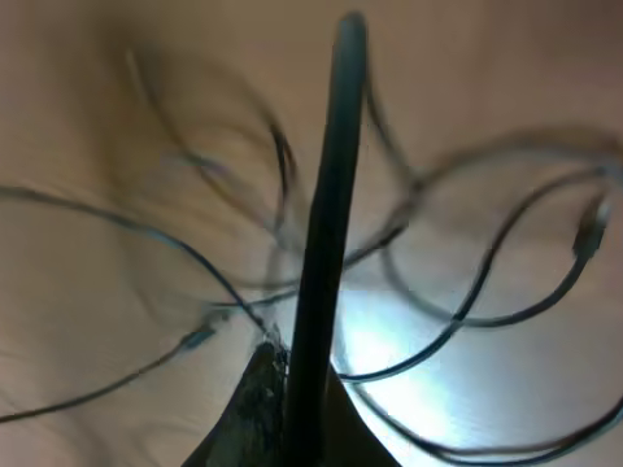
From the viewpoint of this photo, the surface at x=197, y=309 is 34.9 centimeters away.
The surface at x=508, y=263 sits 26.4 centimeters from the camera.
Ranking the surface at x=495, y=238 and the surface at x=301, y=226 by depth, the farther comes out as the surface at x=301, y=226.
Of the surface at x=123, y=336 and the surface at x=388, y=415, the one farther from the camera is the surface at x=123, y=336.
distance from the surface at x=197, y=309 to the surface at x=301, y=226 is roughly 12.0 centimeters
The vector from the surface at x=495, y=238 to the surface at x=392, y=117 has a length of 9.8 centimeters.
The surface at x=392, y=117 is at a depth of 27.4 centimeters.
